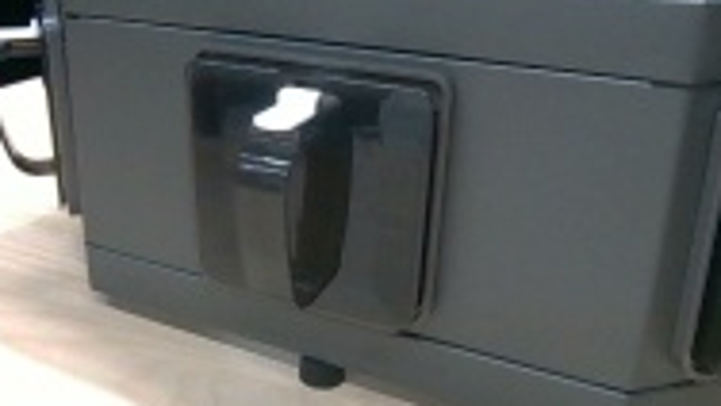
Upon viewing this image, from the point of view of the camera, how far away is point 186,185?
29.9cm

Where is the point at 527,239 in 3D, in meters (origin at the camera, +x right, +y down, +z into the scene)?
(0.048, 0.010, 0.251)

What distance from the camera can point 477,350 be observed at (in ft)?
0.897

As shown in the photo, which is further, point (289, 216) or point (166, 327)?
point (166, 327)

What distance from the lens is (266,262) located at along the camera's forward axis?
0.846ft

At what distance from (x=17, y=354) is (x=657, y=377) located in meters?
0.226

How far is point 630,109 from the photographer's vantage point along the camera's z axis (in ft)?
0.738

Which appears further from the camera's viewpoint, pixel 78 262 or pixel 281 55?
pixel 78 262

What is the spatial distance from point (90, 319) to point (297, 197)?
0.141 m

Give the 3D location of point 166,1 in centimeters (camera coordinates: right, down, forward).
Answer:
(-6.5, -6.8, 27.3)

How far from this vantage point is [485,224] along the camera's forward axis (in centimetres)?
25.6

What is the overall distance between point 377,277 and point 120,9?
5.04 inches

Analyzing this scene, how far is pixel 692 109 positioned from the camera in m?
0.220

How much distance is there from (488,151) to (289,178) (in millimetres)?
58

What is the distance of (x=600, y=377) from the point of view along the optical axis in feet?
0.845

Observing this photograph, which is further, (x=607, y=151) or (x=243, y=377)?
(x=243, y=377)

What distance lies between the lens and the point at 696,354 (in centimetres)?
24.9

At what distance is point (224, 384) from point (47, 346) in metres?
0.075

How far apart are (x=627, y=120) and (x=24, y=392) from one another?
21.9 cm

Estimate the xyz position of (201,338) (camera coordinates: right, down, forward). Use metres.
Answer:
(-0.064, 0.054, 0.330)

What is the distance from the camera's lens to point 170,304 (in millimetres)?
328
